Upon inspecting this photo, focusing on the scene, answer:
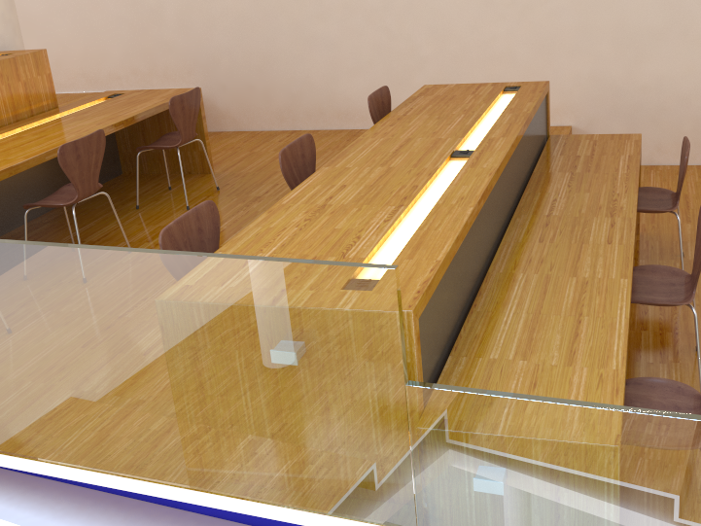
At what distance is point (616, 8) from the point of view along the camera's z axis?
6.05 m

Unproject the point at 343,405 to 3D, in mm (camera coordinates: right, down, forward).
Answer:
(-18, 377, 2293)

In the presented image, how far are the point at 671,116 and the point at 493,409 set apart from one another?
4.77 metres

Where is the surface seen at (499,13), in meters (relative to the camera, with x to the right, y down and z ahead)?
(1.10, -1.85, 6.32)

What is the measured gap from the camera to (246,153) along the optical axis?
21.7 feet

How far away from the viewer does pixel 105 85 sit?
300 inches

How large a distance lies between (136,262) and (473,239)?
122cm

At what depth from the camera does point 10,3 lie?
587cm

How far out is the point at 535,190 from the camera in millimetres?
4110

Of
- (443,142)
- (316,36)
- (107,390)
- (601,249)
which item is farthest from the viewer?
(316,36)

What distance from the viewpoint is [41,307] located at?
8.54ft

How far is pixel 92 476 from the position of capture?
280cm

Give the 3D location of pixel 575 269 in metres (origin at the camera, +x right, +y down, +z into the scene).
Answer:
(0.83, 0.03, 3.17)

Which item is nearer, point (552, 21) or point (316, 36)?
point (552, 21)

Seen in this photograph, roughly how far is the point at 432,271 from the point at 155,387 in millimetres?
874

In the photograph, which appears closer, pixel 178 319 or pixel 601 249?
pixel 178 319

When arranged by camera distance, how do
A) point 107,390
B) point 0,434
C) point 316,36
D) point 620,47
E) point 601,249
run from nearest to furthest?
point 107,390
point 0,434
point 601,249
point 620,47
point 316,36

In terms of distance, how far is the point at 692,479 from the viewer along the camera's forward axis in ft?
6.48

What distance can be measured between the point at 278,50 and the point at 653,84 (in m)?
2.94

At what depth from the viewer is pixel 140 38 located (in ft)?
24.1

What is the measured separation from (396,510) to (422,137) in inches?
81.7

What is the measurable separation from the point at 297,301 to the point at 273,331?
0.13 m
